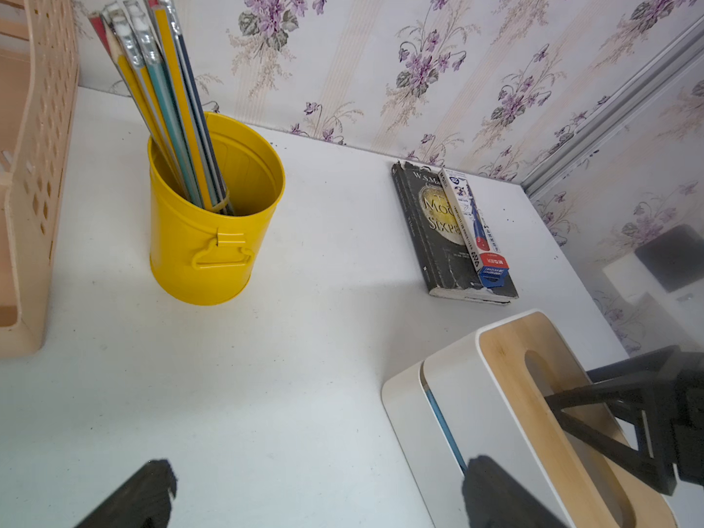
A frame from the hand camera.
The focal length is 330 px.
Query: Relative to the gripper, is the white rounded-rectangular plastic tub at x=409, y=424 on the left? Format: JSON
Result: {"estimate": false}
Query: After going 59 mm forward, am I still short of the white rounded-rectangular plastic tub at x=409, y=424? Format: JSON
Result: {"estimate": true}
